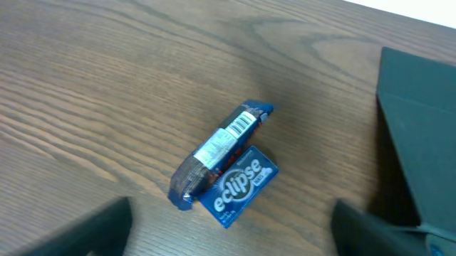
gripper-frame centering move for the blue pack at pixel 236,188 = 0.007 m right, 0.076 m down
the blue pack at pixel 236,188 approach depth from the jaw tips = 0.102 m
